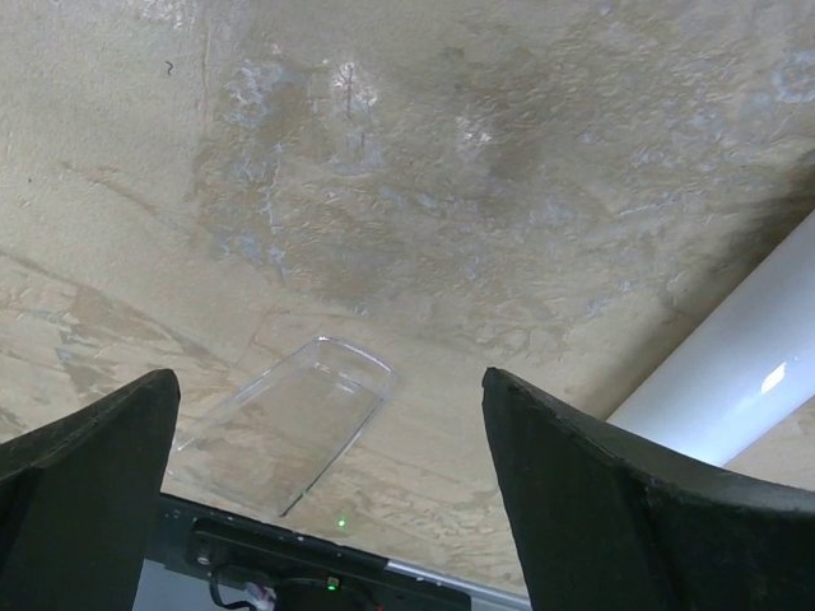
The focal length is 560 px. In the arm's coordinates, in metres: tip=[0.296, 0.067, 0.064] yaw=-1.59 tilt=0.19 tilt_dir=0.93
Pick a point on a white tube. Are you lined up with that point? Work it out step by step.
White tube: pixel (777, 343)
Spot straight below the gripper: (354, 276)
Error right in the picture: about 0.119 m
Error up in the picture: about 0.014 m (as if seen from straight overhead; perspective puts the point's pixel below the landing spot)
Picture right, in the arm's axes = (cos(yaw), sin(yaw)) = (cos(-1.59), sin(-1.59)) = (-0.019, -1.000)
Picture up, in the arm's axes = (-sin(yaw), cos(yaw)) = (1.000, -0.019)
Move = error right * picture right + error up * picture up = 0.119 * (-0.019, -1.000) + 0.014 * (1.000, -0.019) = (0.012, -0.119) m
Goal = tip + move = (0.296, 0.067) + (0.012, -0.119) = (0.308, -0.052) m
Length of the move = sqrt(0.012^2 + (-0.119)^2) = 0.120 m
Lined up (within 0.02 m)? 0.120 >= 0.02, so no
